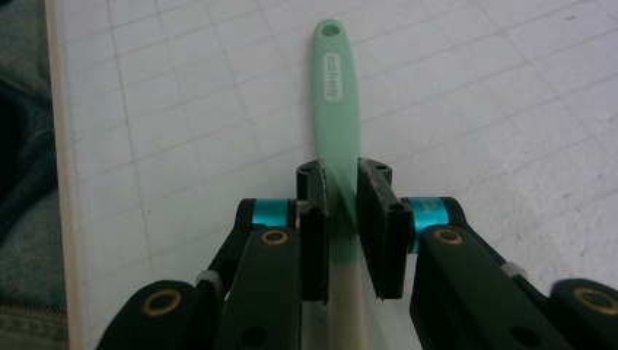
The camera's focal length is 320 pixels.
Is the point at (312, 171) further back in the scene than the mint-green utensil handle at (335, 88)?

no

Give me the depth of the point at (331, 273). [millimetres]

88

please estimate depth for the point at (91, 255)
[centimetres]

11.1

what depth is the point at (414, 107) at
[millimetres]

127

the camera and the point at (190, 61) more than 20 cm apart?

no

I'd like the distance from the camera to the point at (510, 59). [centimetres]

13.4

